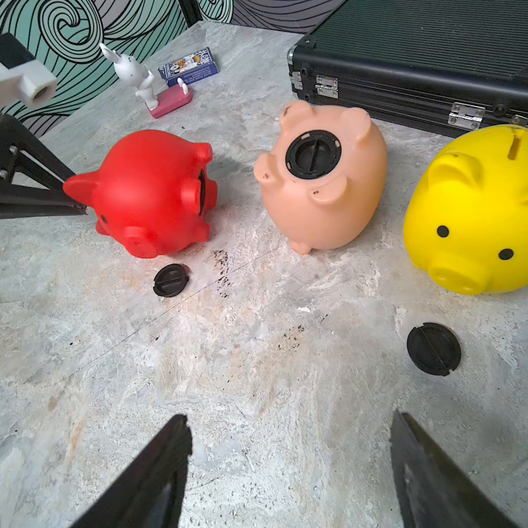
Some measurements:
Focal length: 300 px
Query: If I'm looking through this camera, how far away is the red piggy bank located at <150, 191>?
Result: 25.3 cm
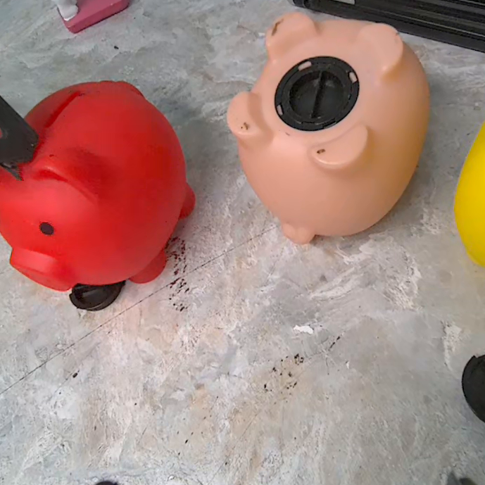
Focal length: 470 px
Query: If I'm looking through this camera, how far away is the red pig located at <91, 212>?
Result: 25.5 cm
